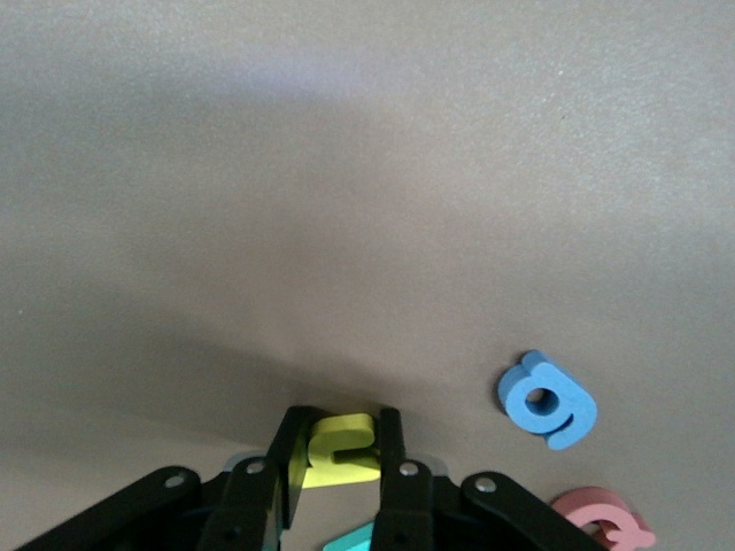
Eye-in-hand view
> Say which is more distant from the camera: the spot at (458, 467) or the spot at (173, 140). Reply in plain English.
From the camera's viewpoint, the farther of the spot at (458, 467) and the spot at (173, 140) is the spot at (458, 467).
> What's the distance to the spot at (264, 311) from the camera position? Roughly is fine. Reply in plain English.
The distance from the camera to the spot at (264, 311) comes out to 6 inches.
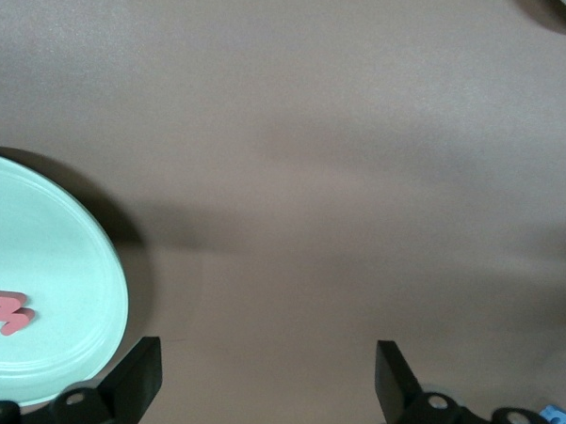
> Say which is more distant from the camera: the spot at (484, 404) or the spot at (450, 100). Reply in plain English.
From the camera's viewpoint, the farther of the spot at (484, 404) and the spot at (450, 100) is the spot at (484, 404).
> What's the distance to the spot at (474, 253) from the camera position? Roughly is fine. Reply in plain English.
The distance from the camera to the spot at (474, 253) comes out to 12 inches.
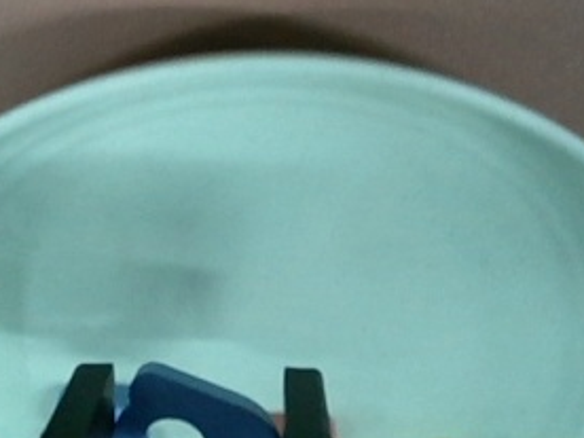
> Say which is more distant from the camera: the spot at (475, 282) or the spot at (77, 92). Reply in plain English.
From the camera's viewpoint, the farther of the spot at (475, 282) and the spot at (77, 92) is the spot at (475, 282).
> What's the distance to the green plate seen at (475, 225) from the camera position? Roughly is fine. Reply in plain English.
The distance from the camera to the green plate seen at (475, 225) comes out to 7 inches.
